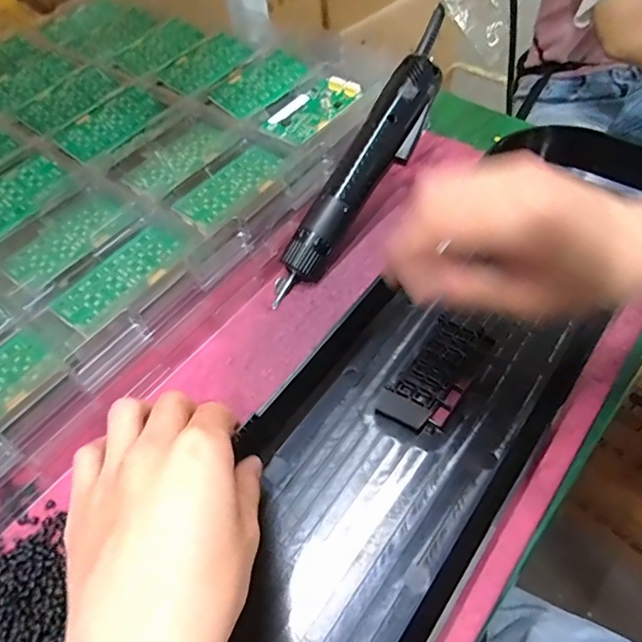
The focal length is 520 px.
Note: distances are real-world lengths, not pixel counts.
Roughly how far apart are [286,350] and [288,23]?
1.163 m

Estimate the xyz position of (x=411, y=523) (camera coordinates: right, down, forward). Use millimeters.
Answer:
(52, 115, 296)

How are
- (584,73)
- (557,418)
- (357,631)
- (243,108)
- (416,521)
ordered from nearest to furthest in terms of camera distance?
(357,631) → (416,521) → (557,418) → (243,108) → (584,73)

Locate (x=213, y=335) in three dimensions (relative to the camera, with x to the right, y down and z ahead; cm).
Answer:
(-8.0, 1.1, 38.6)

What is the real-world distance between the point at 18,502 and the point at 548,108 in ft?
4.064

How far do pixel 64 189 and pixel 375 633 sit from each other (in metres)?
0.391

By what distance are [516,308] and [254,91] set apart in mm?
343

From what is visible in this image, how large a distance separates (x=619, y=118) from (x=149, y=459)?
1289 millimetres

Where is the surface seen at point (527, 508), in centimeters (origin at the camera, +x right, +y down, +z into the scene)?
(12.0, 10.9, 30.2)

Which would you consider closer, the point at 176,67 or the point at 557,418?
the point at 557,418

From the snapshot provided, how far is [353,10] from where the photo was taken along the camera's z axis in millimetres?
1262

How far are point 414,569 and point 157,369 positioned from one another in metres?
0.210

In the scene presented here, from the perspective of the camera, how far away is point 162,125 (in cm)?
47.2

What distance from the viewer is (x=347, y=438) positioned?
329mm

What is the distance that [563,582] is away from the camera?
996 mm

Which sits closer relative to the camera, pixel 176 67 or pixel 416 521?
pixel 416 521

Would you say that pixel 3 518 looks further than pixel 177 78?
No

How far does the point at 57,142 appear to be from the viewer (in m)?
0.451

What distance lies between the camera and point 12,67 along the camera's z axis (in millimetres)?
537

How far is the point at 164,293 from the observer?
14.29 inches

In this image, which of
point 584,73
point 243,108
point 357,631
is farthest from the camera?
point 584,73

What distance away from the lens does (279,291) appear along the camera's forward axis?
0.405 m

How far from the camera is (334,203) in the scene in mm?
395
